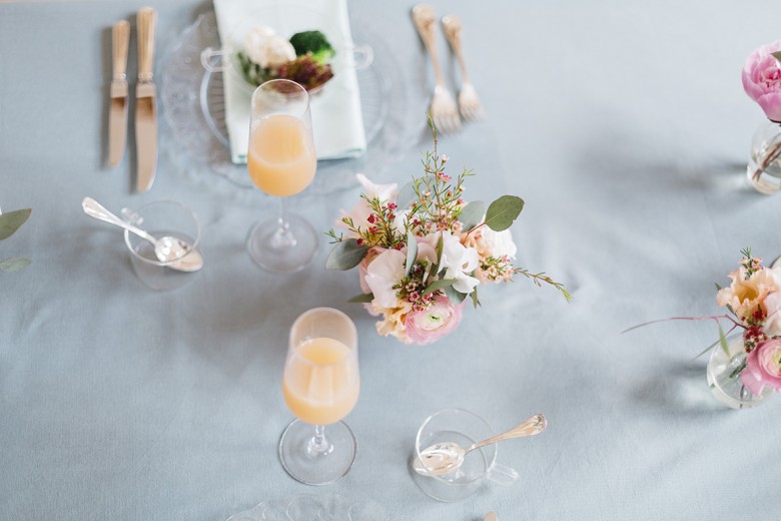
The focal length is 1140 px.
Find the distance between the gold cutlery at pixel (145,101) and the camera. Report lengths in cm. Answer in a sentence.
The depth of the gold cutlery at pixel (145,101) is 129.9 centimeters.
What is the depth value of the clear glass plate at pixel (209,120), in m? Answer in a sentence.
The z-distance from the camera to the clear glass plate at pixel (209,120) is 1.302 meters.
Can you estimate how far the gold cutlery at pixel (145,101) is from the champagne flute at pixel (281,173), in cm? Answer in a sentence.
From the champagne flute at pixel (281,173) to the gold cutlery at pixel (145,101) it is 23.7 centimeters.
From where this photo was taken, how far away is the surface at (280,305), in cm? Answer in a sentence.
The distance from the camera to the surface at (280,305) is 121.3 centimeters.
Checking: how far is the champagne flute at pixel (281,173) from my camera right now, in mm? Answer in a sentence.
The camera sees the champagne flute at pixel (281,173) at a depth of 1161 millimeters.
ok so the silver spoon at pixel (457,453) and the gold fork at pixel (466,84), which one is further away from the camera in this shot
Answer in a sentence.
Between the silver spoon at pixel (457,453) and the gold fork at pixel (466,84), the greater distance from the camera belongs to the gold fork.
